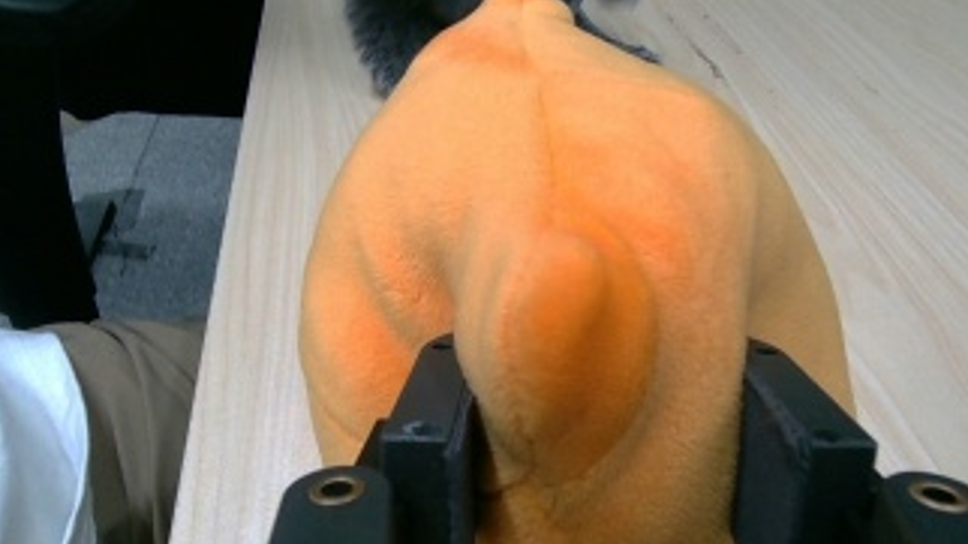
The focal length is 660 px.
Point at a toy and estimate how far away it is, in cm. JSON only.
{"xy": [557, 199], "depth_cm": 8.5}
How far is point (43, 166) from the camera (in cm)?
41.4
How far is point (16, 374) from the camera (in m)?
0.301
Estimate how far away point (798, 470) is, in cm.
7.1
